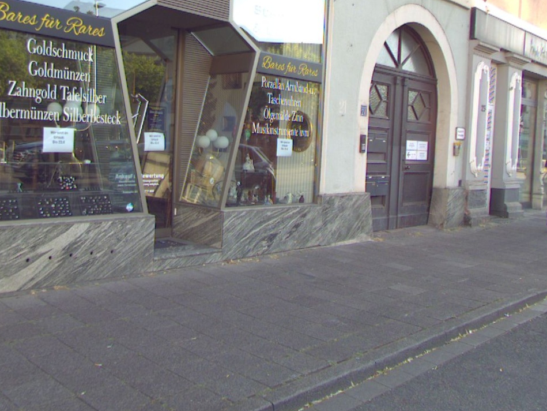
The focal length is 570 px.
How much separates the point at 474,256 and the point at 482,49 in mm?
4712

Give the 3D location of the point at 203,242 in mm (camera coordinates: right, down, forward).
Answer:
(-802, 398, 6466)

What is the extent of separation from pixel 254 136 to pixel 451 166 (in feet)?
14.3

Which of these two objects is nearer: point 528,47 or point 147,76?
point 147,76

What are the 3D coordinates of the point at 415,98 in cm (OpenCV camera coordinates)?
(237, -175, 1004)

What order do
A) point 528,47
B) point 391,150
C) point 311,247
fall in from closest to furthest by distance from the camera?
point 311,247 < point 391,150 < point 528,47

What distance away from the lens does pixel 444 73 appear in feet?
34.2

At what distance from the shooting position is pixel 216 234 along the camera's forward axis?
646 cm

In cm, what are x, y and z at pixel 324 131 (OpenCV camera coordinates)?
(65, -94, 762)

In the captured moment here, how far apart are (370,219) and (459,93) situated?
3479 mm

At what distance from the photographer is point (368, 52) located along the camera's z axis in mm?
8306

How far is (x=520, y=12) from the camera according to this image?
486 inches

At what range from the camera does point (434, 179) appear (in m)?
10.7

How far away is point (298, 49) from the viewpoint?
787 cm

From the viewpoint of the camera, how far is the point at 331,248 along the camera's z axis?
755 cm

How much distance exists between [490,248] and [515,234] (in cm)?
184

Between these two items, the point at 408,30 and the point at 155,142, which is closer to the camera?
the point at 155,142

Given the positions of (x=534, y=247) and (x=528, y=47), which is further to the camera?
(x=528, y=47)

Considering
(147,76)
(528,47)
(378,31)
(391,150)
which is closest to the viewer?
(378,31)

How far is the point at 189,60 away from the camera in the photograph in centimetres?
676

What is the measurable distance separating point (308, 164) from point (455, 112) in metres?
3.97

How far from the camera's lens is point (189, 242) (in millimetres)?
6435

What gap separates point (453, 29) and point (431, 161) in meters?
2.22
